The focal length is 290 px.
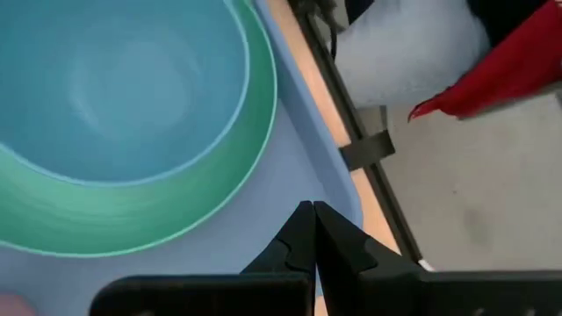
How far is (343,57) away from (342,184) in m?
0.400

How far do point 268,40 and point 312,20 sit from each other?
0.085m

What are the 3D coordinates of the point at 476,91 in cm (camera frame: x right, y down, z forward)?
(40.6, -14.5, 59.1)

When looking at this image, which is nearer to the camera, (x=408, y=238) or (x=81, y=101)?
(x=81, y=101)

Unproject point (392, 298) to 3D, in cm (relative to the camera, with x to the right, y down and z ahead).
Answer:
(1.7, 2.1, 4.4)

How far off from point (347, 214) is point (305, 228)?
0.174 m

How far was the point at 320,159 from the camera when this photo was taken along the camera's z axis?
0.252m

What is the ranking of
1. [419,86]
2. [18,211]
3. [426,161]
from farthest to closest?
1. [426,161]
2. [419,86]
3. [18,211]

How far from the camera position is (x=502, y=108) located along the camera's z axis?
0.659m

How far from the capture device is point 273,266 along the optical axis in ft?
0.200

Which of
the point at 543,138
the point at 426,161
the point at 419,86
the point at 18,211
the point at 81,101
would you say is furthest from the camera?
the point at 543,138

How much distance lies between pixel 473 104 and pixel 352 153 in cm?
52.5

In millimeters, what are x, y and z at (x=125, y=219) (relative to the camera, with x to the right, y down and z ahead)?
(-119, 45, 213)

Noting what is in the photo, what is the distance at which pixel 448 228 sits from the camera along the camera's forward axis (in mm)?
1173

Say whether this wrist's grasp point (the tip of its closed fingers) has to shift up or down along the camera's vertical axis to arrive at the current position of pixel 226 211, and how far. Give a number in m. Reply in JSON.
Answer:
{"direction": "down", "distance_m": 0.024}

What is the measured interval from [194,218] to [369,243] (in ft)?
0.519

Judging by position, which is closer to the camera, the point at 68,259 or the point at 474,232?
the point at 68,259

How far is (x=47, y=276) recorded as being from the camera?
0.206 meters

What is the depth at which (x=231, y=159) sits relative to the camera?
0.226 metres

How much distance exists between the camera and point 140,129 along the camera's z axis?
232 mm

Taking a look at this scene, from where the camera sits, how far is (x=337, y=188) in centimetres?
24.7

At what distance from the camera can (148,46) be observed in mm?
240

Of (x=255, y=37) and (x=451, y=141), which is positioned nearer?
(x=255, y=37)

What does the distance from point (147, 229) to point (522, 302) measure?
21.5 centimetres

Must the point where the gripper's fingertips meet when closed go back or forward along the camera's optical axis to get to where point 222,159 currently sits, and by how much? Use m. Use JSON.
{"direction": "forward", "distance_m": 0.120}

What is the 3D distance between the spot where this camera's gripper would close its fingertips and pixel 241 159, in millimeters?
122

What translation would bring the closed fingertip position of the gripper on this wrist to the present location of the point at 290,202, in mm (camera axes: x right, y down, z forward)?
(-4, 18, 142)
